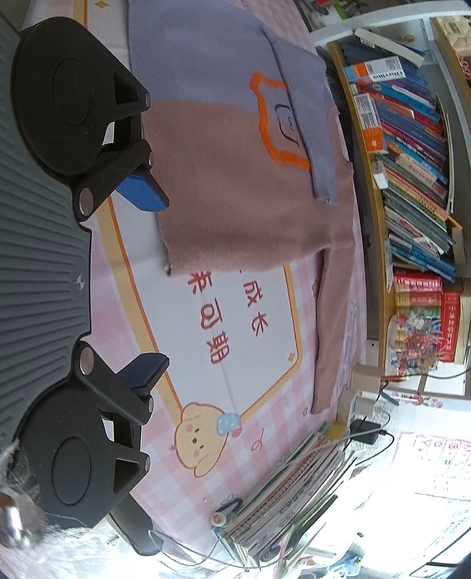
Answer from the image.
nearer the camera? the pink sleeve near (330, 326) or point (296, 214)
point (296, 214)

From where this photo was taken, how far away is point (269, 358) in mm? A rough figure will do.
roughly 316 millimetres

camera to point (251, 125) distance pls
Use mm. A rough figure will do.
roughly 273 millimetres

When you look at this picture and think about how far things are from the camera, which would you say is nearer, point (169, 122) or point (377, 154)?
point (169, 122)

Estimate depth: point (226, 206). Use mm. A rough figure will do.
roughly 248 millimetres

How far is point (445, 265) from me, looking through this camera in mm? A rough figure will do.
roughly 504 millimetres

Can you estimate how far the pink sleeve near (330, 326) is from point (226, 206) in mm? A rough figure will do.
roughly 280 millimetres

